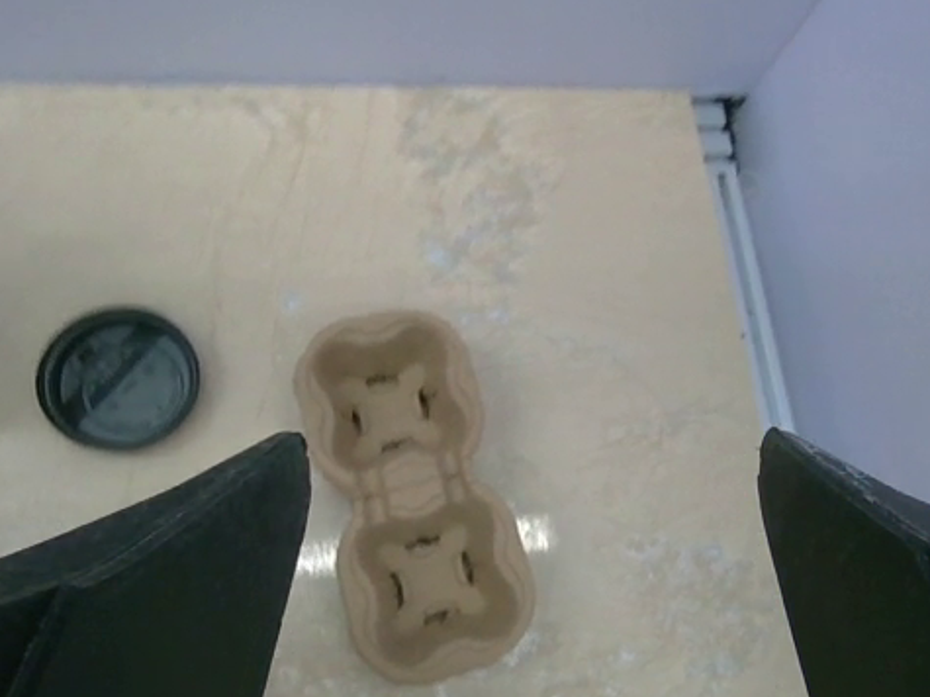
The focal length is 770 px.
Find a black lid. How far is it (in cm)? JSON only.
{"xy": [118, 374], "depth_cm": 48.9}
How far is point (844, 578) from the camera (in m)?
0.11
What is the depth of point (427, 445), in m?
0.48
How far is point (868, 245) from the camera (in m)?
0.54
